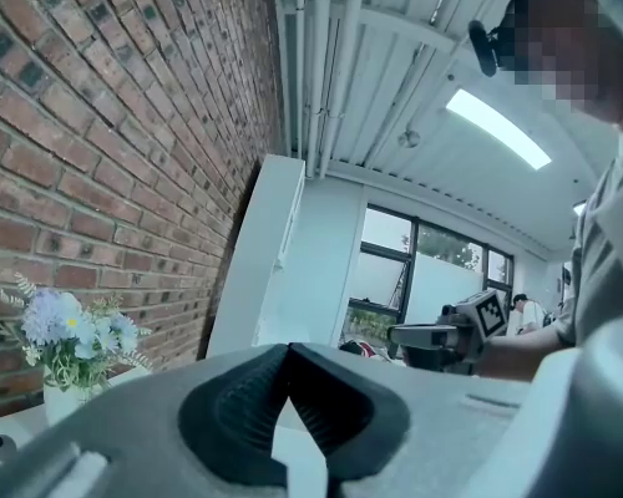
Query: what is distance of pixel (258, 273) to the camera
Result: Approx. 3.3 ft
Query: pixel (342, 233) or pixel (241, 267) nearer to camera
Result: Pixel (241, 267)
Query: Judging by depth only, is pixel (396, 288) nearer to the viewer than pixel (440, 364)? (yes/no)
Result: No
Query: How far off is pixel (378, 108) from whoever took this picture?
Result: Approx. 5.3 ft
